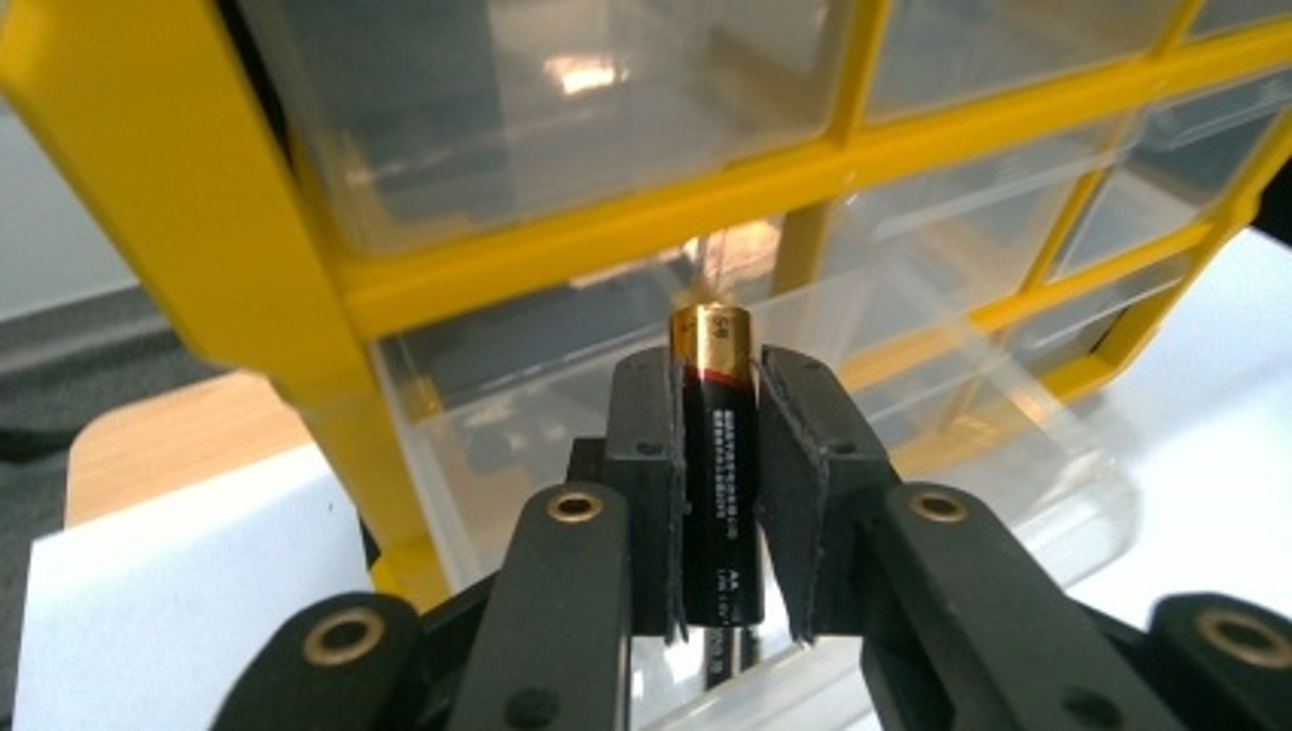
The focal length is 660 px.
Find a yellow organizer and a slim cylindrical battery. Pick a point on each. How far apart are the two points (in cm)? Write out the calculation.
Yellow organizer: at (885, 141), depth: about 16.4 cm
Slim cylindrical battery: at (711, 327), depth: about 10.6 cm
Difference across the image: about 7.0 cm
Depth difference = 16.4 - 10.6 = 5.8 cm
Distance = sqrt(difference across the image^2 + depth difference^2) = sqrt(7.0^2 + 5.8^2) = 9.1 cm
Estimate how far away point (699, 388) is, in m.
0.101
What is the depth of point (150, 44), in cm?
8.0
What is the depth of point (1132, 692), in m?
0.049
